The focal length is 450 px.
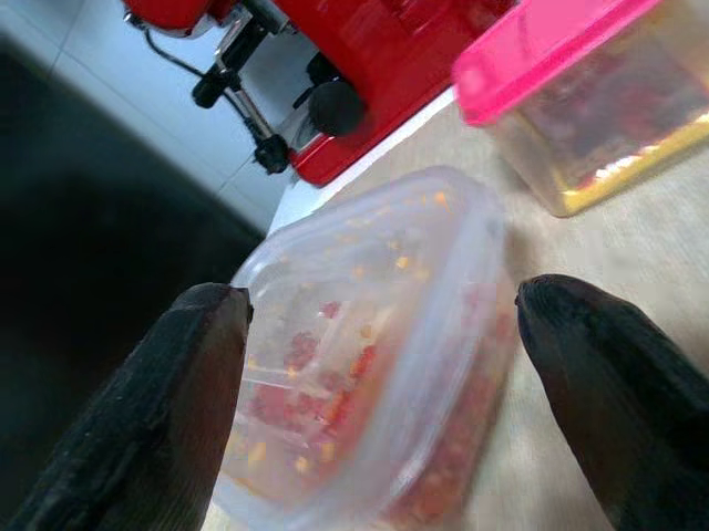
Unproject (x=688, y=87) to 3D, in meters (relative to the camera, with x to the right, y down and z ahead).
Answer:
(0.111, -0.057, 0.147)

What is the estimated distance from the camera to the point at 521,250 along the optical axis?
0.566 feet

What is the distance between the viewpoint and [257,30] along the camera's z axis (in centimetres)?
46.1

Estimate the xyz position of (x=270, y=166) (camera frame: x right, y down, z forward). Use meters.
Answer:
(-0.101, -0.114, 0.551)

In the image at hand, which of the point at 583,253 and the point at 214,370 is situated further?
the point at 583,253

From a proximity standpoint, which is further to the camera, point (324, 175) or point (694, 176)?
point (324, 175)

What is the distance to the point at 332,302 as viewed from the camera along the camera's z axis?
0.774 ft

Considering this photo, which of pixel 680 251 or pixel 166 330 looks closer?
pixel 166 330

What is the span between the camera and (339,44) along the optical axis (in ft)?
1.238

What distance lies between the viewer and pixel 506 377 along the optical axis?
14.1cm

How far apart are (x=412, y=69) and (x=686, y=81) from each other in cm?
26.0

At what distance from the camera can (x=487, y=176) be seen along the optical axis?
0.213 meters

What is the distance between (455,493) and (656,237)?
10.0 cm

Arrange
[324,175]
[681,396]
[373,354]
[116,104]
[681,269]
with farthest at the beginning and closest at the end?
[116,104]
[324,175]
[373,354]
[681,269]
[681,396]

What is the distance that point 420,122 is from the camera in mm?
375

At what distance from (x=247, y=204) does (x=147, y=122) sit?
8.04 inches

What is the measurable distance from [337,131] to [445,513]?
1.139 ft

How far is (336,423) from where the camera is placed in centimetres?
17.2

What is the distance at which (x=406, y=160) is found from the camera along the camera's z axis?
342 millimetres

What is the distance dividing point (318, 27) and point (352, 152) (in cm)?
11.6

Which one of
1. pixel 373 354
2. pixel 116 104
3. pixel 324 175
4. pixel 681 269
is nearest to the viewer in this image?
pixel 681 269

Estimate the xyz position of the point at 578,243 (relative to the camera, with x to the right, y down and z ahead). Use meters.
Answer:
(0.080, -0.005, 0.157)

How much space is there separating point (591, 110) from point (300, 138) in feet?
1.330
